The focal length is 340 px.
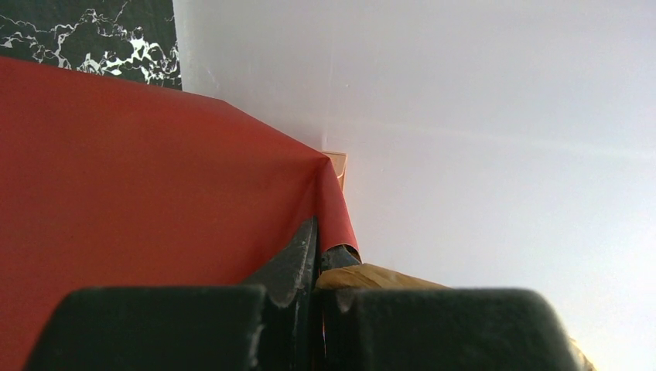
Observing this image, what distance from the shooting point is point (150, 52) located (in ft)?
1.462

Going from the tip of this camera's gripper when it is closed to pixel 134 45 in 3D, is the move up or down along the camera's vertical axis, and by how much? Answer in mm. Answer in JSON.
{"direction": "up", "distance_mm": 199}

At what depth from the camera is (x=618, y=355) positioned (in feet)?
2.322

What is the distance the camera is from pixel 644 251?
58.9 centimetres

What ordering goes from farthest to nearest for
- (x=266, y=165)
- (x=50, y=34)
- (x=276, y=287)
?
(x=50, y=34) → (x=266, y=165) → (x=276, y=287)

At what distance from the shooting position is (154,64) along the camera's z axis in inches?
17.97

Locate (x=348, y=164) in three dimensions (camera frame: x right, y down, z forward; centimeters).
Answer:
(4.7, -4.3, 59.4)

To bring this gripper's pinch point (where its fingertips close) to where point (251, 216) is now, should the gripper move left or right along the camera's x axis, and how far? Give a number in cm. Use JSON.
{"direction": "left", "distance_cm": 3.8}

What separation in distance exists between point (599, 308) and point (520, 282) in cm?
16.7

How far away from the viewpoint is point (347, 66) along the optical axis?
518 millimetres

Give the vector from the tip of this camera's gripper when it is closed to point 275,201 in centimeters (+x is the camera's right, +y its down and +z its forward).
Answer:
(-2.4, -1.2, 4.2)

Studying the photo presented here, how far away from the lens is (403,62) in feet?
1.655

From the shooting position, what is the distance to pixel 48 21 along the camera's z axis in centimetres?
30.2

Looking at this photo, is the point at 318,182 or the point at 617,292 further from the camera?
the point at 617,292

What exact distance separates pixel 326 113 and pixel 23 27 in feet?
1.245

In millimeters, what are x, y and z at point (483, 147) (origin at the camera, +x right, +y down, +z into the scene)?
(265, -68, 547)

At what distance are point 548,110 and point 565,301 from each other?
402 mm

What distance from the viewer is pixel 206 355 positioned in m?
0.030

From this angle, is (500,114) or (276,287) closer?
(276,287)

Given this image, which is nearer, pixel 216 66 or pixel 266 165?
pixel 266 165

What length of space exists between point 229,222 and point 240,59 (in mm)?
420

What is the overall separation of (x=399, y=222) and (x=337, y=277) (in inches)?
22.31

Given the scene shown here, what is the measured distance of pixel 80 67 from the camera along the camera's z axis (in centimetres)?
34.2

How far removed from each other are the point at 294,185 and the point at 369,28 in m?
0.387

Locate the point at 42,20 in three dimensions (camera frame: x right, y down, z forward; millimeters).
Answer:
(-250, -151, 297)

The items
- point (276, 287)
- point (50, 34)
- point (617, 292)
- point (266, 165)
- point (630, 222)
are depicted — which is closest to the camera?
point (276, 287)

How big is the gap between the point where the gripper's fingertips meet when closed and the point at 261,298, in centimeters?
11.3
